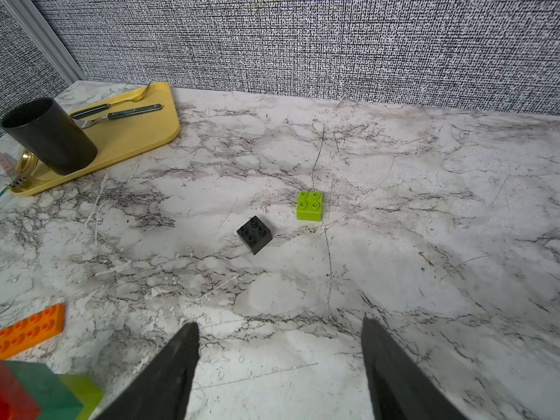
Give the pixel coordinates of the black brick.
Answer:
(254,234)

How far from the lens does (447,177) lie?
1.083ft

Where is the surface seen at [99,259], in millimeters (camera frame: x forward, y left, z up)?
(325, 251, -64)

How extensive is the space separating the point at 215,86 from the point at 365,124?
366 mm

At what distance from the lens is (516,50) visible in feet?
1.12

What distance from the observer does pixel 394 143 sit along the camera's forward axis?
378 mm

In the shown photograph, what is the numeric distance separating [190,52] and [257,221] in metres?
0.44

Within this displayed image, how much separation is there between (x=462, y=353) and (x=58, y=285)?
47.3 centimetres

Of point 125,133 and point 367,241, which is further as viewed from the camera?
point 125,133

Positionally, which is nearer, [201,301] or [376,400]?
[376,400]

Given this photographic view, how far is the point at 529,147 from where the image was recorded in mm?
340

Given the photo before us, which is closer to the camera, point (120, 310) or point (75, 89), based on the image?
point (120, 310)

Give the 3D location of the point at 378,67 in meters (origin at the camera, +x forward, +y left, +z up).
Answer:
(0.417, -0.177, 0.240)

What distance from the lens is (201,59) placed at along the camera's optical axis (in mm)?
519

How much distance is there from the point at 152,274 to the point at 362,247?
267 mm

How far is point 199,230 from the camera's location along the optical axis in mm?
331

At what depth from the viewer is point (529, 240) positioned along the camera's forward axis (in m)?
0.27

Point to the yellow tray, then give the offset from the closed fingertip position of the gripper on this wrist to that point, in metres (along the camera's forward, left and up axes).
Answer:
(154,123), offset (0.387, 0.263, 0.216)

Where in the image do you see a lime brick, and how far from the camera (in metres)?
[310, 205], 0.308 metres

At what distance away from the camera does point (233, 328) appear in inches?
10.14

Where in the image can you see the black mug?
(49,134)
